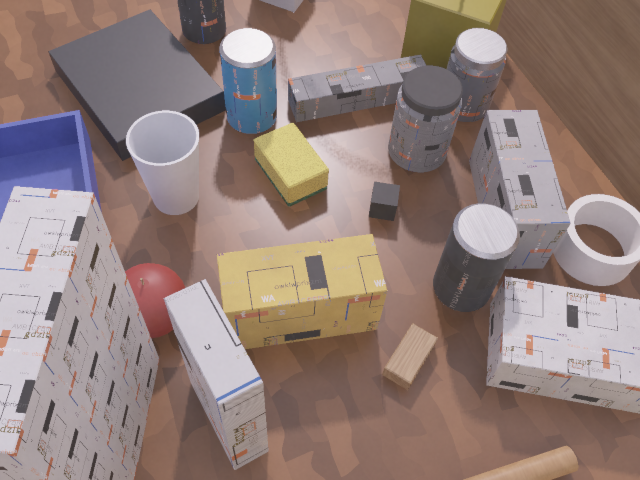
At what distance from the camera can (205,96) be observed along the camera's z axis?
0.874m

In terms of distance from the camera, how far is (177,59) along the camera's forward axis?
908 mm

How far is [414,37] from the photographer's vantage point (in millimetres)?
936

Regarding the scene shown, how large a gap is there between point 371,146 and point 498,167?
0.185 m

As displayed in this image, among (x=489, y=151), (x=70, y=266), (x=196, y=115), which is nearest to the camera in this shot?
(x=70, y=266)

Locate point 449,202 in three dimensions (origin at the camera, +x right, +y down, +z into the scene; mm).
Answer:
(159, -46, 845)

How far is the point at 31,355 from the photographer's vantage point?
407 millimetres

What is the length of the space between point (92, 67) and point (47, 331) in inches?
22.40

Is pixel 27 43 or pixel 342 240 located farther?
pixel 27 43

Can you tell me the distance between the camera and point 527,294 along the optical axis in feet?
2.318

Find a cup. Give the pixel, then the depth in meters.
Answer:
(167, 146), 0.800 meters

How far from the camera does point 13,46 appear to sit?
959mm

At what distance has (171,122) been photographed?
77.2 cm

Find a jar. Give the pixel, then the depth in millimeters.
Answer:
(425, 118), 783 millimeters

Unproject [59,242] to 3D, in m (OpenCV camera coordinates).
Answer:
(-0.170, 0.002, 0.450)

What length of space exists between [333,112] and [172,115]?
0.235 metres

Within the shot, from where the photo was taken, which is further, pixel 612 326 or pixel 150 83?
pixel 150 83

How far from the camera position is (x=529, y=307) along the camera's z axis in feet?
2.292

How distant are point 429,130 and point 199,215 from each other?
0.288 m
